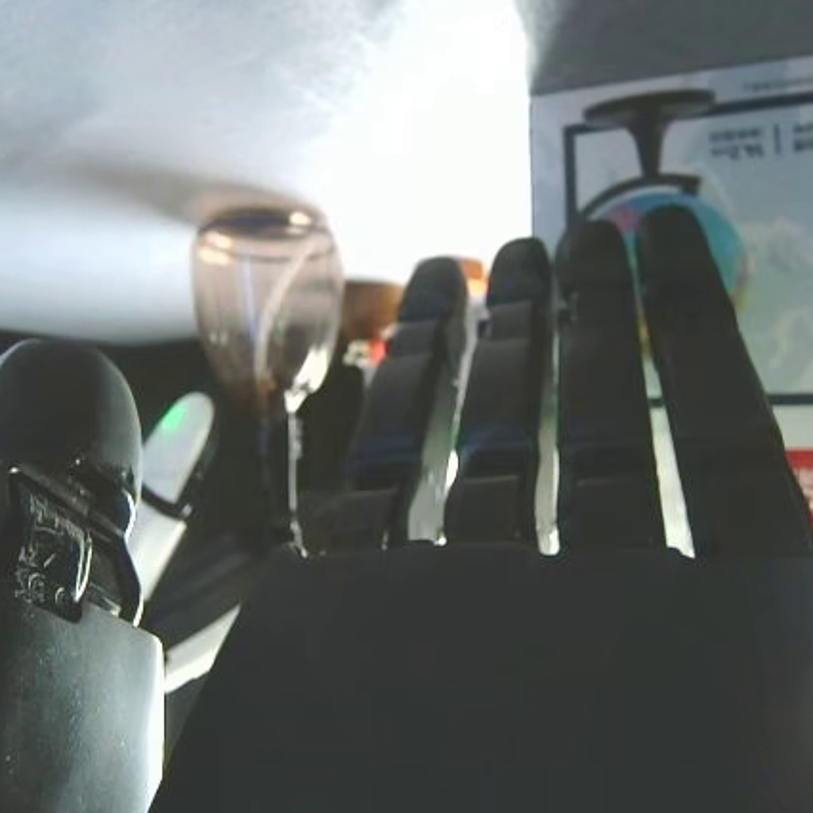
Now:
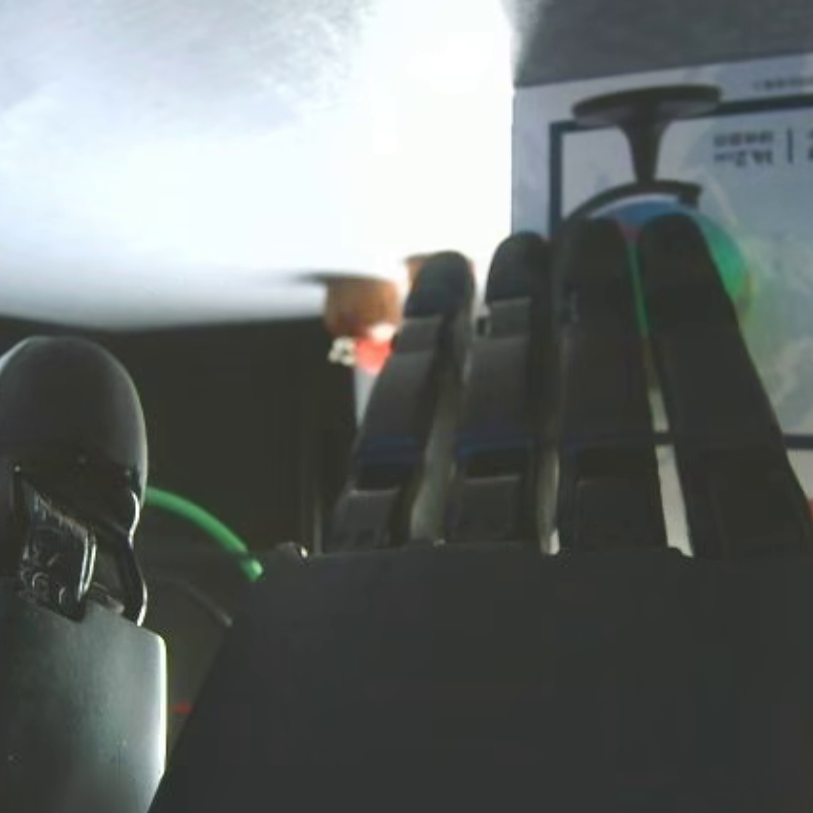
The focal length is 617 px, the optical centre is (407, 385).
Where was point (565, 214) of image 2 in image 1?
[580, 207]
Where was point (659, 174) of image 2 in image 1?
[663, 168]
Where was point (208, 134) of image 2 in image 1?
[250, 146]
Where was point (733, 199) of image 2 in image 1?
[729, 188]
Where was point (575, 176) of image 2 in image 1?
[588, 172]
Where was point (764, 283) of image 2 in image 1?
[760, 260]
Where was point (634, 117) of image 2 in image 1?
[639, 119]
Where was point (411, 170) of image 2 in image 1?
[432, 175]
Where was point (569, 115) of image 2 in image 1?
[580, 119]
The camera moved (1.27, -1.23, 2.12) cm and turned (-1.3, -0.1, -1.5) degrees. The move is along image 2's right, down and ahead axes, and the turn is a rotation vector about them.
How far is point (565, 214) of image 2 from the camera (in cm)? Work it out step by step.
In image 1: (580, 207)
Lens distortion: small
With the camera's turn undone = (580, 207) rotated by (1.3, 0.1, 1.5) degrees = (587, 196)
Parallax in x = 587 - 565 = 22 px
Pixels from centre = 587 - 407 = 180 px
Depth = (focal length * move right - pixels from centre * move ahead) / parallax = (617 * 1.27 - 180 * 2.12) / 22 = (783.59 - 381.6) / 22 = 401.99 / 22 = 18.3 cm
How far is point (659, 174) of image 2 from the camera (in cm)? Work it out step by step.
In image 1: (663, 168)
Lens distortion: small
With the camera's turn undone = (663, 168) rotated by (1.3, 0.1, 1.5) degrees = (672, 159)
Parallax in y = 159 - 174 = -15 px
Pixels from centre = 159 - 385 = -226 px
Depth = (focal length * move down - pixels from centre * move ahead) / parallax = (617 * (-1.23) - (-226) * 2.12) / (-15) = (-758.91 - (-479.12)) / (-15) = -279.79 / (-15) = 18.7 cm
